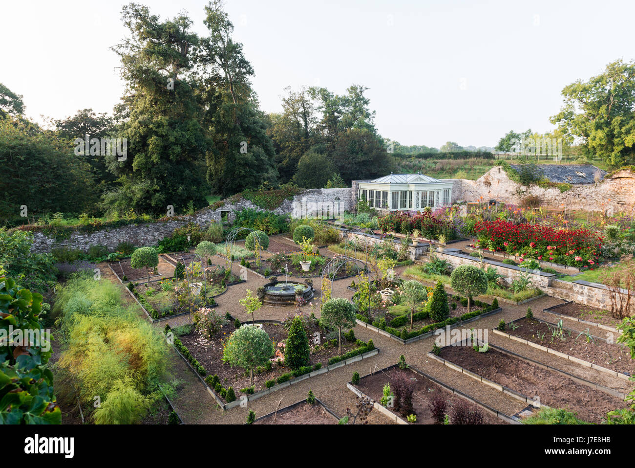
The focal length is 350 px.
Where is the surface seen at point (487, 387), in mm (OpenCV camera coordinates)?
(2901, 2621, 6055)

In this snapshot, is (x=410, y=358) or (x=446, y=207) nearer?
(x=410, y=358)

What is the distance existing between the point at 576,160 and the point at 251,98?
2996 cm

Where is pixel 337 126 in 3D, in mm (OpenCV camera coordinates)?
(1958, -10333, 34219)

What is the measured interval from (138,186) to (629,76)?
1440 inches

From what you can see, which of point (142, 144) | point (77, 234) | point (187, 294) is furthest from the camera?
point (142, 144)

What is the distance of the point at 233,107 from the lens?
24094 mm

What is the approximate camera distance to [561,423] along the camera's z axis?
4.45 metres

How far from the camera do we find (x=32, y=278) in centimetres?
848

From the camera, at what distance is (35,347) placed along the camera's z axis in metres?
2.05

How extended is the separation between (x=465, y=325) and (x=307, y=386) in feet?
14.2

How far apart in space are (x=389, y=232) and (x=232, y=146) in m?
13.7

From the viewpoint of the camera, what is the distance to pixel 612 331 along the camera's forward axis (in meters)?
7.79

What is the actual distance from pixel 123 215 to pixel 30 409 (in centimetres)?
2059

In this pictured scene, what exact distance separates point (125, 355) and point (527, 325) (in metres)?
8.39

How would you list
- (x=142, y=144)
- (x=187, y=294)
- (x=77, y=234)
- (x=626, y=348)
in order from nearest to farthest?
1. (x=626, y=348)
2. (x=187, y=294)
3. (x=77, y=234)
4. (x=142, y=144)

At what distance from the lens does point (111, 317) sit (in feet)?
23.7

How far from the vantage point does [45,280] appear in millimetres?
9086

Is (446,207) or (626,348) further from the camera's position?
(446,207)

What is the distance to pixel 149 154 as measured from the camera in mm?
19578

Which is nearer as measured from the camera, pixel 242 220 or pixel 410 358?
pixel 410 358

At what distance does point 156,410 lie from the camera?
217 inches

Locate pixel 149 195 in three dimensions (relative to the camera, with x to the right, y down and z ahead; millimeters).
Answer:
(-9502, -2158, 20062)
